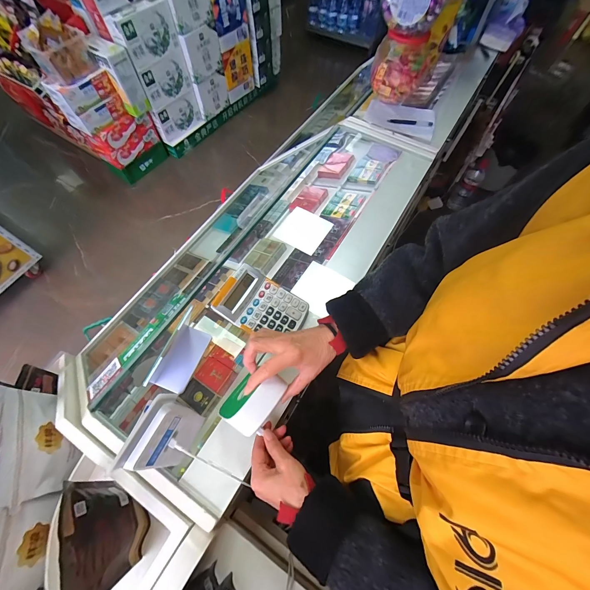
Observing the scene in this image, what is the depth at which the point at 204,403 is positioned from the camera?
60.0 centimetres

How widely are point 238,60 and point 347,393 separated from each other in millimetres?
2151

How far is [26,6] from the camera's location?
1213 mm

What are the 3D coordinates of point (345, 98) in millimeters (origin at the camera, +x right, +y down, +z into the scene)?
(212, -825, 1182)

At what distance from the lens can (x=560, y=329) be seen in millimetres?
149

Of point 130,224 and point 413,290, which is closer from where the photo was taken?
point 413,290

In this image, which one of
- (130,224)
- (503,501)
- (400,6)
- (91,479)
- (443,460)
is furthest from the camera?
(130,224)

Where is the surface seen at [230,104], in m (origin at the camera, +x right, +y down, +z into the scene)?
(-0.444, -1.312, 1.946)

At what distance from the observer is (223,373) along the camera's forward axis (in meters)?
0.625

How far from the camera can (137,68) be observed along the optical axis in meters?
1.400

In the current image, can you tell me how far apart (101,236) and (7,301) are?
20.81 inches

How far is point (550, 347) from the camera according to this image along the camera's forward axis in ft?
0.504

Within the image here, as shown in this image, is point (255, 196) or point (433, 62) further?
point (255, 196)

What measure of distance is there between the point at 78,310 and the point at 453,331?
1.657 metres

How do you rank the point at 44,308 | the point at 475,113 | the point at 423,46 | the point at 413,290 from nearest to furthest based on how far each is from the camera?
1. the point at 413,290
2. the point at 423,46
3. the point at 475,113
4. the point at 44,308

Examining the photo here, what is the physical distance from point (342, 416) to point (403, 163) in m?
0.595

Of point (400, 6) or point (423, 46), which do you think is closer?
point (400, 6)

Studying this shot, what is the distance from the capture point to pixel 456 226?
13.05 inches

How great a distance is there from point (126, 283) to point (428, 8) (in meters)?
1.535

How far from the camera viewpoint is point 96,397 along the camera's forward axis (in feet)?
1.545

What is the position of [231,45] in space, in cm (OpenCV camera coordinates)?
(-37.6, -148.7, 168.2)

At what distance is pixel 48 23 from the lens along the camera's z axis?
1.168 metres

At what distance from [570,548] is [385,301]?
28.5cm
